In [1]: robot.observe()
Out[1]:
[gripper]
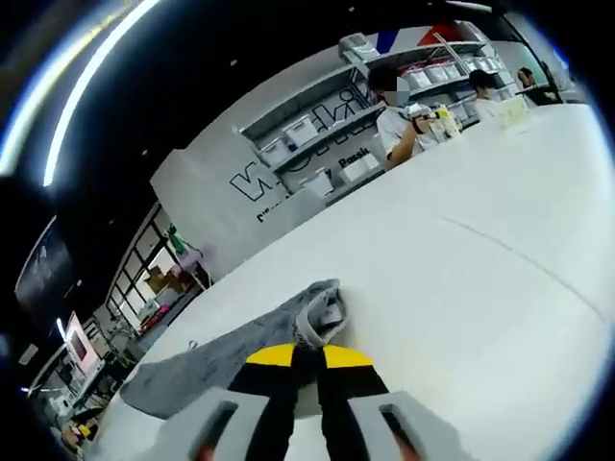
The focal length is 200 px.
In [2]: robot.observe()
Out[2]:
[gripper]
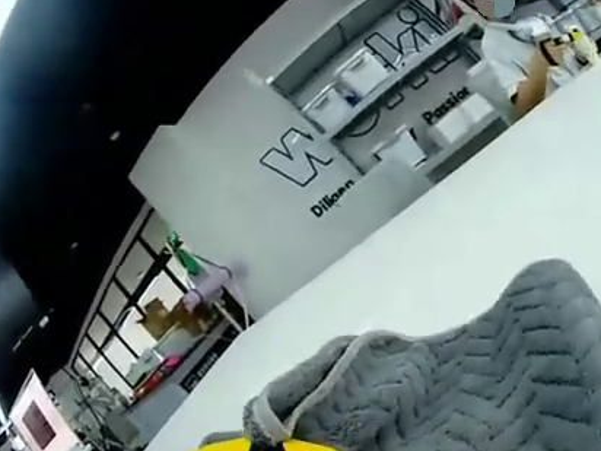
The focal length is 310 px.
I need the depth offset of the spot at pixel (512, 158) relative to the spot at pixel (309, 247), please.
-225cm

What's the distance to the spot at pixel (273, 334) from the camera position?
80cm

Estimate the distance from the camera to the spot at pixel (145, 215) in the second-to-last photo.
316cm

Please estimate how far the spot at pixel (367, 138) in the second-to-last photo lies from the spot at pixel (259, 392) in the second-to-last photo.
281cm

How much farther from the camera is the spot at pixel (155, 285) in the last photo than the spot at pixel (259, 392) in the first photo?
403cm

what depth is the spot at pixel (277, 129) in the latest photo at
267cm

